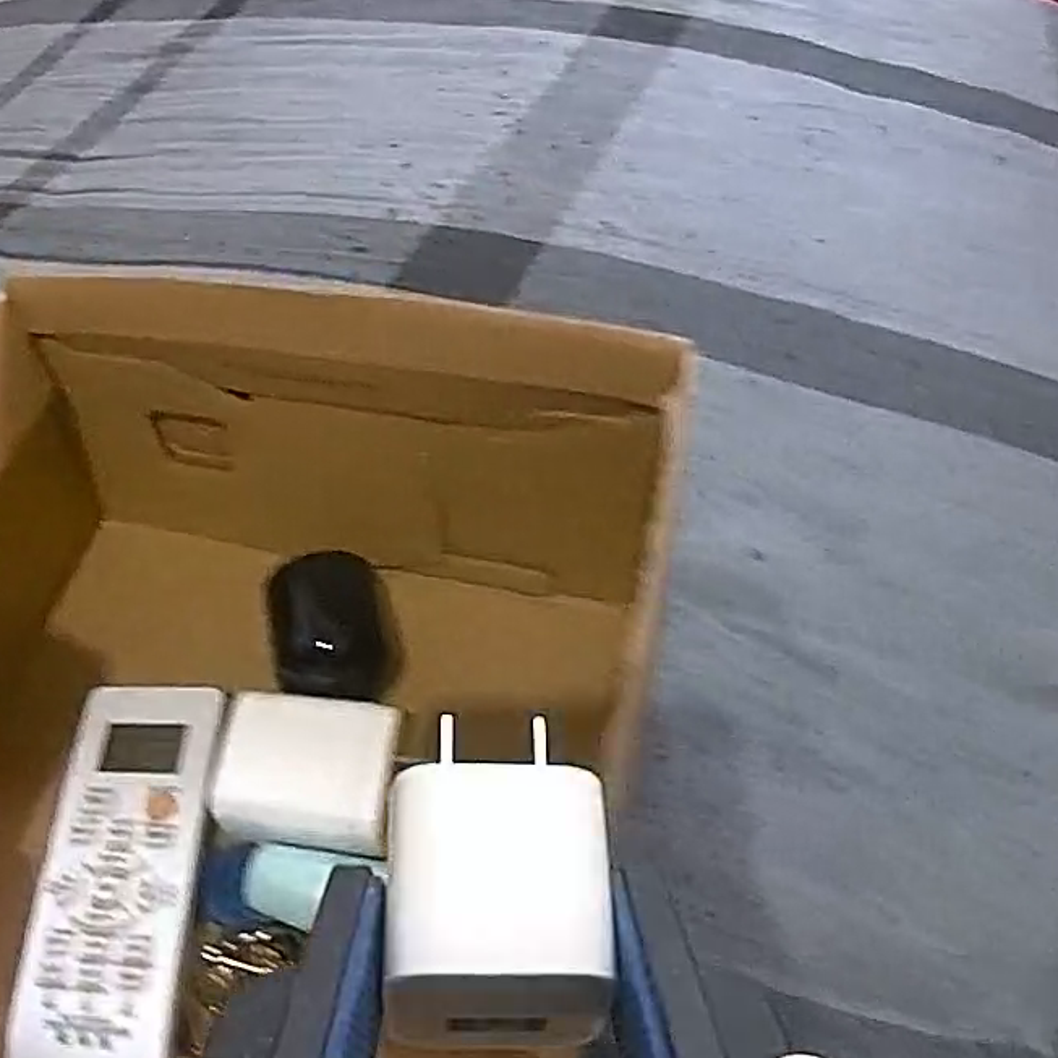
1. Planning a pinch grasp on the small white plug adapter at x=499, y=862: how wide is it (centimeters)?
I'd estimate 2.6 cm.
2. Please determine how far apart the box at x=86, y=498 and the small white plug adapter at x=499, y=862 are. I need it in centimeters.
The distance is about 29.0 cm.
